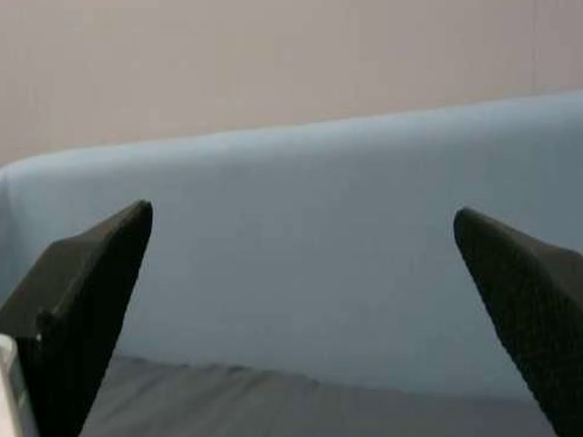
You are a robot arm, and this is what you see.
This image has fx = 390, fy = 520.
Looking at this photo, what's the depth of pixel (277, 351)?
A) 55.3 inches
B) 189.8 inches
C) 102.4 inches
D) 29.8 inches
D

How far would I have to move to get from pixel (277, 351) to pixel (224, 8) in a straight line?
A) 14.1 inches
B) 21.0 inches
B

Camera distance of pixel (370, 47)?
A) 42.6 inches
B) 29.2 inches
B

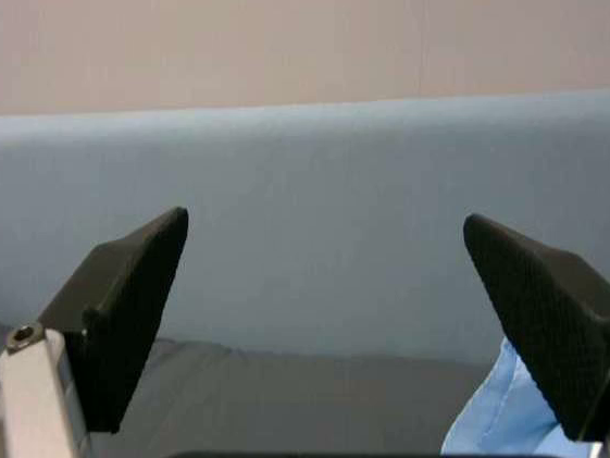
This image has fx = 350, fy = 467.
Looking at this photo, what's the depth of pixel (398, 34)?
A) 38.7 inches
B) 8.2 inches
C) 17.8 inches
C

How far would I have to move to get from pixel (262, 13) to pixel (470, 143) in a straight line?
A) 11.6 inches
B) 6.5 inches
A

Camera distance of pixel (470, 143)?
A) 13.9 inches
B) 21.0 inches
A

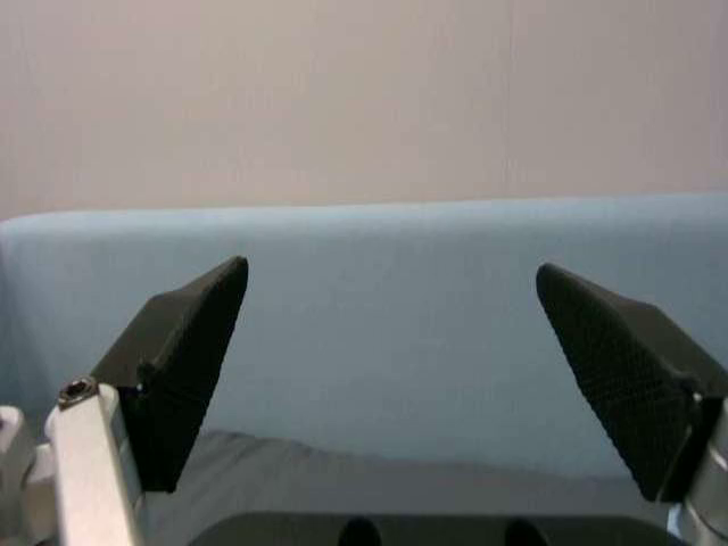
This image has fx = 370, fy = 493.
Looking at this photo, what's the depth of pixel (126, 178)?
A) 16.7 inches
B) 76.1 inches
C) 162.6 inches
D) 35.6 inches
D

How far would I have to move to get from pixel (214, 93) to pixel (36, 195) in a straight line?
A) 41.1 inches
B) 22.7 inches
B

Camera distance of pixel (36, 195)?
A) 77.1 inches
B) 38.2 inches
B

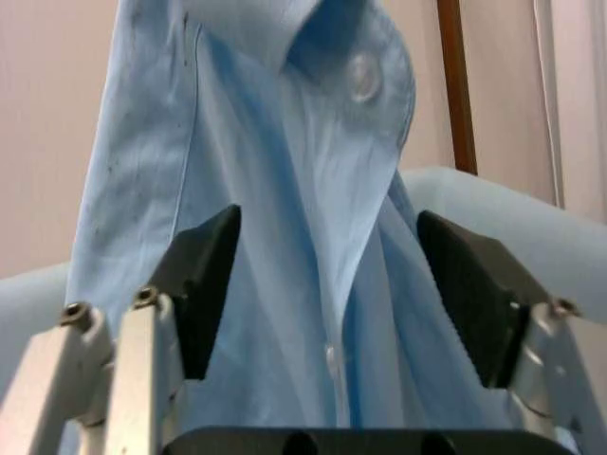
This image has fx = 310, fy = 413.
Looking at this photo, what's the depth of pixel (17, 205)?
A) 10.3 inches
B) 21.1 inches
B

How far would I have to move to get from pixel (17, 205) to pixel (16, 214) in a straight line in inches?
0.5 inches

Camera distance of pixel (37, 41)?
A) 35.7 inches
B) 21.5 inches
B

